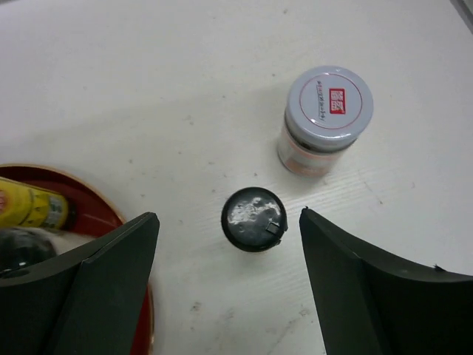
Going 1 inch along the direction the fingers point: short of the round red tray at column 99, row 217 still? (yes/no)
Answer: Yes
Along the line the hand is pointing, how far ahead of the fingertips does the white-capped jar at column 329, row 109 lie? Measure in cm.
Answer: 9.1 centimeters from the fingertips.
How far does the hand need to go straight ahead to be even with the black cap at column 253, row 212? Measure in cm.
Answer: 2.0 centimeters more.
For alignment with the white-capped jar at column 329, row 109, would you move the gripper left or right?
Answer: Looks like right.
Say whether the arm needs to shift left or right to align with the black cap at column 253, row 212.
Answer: The answer is right.
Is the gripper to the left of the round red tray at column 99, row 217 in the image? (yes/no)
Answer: No
